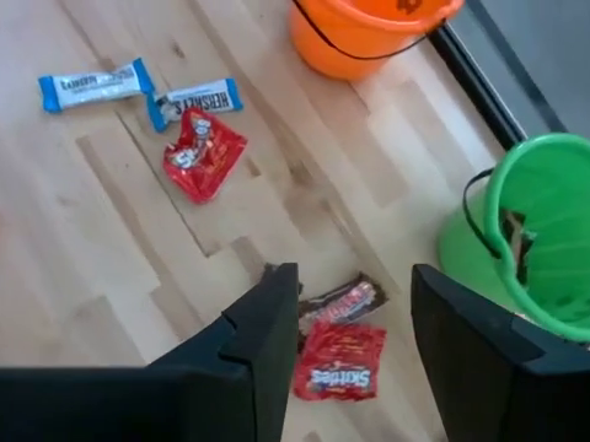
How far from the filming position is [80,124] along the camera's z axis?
15.03 inches

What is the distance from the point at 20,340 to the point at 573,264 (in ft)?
1.631

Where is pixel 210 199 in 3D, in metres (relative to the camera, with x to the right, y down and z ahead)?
(-0.079, -0.020, 0.387)

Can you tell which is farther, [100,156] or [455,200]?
[455,200]

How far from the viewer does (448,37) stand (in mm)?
466

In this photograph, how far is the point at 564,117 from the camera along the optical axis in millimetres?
1560

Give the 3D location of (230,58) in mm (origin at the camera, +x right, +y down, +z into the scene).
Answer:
(-67, -171, 424)

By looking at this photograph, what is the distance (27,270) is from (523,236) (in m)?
0.470

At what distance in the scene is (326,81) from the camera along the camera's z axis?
0.439m

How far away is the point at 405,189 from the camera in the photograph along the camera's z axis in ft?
1.402

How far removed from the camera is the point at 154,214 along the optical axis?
14.80 inches

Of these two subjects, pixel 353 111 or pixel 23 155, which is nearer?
pixel 23 155

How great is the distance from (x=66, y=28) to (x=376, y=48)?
0.298m

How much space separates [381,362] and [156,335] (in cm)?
20.8

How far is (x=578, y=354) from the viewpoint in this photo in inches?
2.34

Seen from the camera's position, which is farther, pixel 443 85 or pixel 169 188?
pixel 443 85

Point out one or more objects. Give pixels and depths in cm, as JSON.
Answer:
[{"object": "red packet", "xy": [341, 362], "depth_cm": 36.4}, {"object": "brown bar", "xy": [344, 300], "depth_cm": 36.4}]

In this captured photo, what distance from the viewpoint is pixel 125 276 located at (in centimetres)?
36.0
